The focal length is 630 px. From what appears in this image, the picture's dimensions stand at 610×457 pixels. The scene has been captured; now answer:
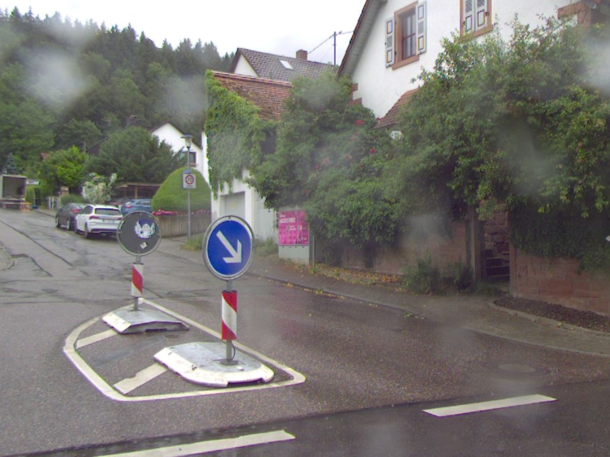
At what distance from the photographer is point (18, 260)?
19.1m

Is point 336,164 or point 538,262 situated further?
point 336,164

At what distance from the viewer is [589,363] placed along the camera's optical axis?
11.1 metres

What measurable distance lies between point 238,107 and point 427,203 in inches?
429

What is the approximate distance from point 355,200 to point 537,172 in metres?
6.51

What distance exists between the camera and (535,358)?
39.0ft

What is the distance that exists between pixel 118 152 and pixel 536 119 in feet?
143

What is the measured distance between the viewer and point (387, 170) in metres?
12.6

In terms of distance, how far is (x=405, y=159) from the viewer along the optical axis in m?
11.2

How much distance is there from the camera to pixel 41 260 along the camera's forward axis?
1889cm

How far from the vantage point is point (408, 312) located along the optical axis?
11616 millimetres

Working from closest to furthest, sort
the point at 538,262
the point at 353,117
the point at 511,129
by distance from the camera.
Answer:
the point at 511,129, the point at 538,262, the point at 353,117

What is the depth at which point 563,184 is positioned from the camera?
9464mm

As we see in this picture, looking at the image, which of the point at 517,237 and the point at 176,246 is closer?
the point at 176,246

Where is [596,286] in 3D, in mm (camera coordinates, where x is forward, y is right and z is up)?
(11207, 5267, -1010)

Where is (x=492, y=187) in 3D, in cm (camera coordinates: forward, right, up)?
(1096, 330, 69)

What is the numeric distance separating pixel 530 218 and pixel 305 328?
712 centimetres

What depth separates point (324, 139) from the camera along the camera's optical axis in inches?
730

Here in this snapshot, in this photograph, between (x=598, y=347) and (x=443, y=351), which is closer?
(x=598, y=347)

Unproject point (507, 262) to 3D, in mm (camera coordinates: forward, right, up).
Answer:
(12806, 4175, -666)

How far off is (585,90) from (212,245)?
712cm

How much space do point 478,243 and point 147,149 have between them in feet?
132

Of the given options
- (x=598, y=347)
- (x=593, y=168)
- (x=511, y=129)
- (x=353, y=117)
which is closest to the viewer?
(x=598, y=347)
